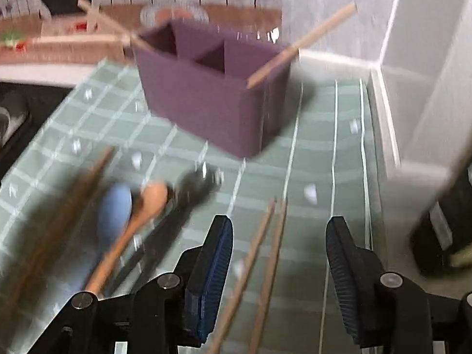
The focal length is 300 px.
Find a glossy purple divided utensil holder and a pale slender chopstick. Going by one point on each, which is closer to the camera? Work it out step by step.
Glossy purple divided utensil holder: at (198, 68), depth: about 27.3 cm
Pale slender chopstick: at (265, 295), depth: about 22.5 cm
Comparison: 22.5 < 27.3
Closer to the camera: pale slender chopstick
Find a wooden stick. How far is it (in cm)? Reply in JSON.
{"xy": [346, 11], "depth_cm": 26.7}
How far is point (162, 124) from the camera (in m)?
0.365
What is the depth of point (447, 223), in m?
0.211
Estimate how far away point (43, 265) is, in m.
0.207
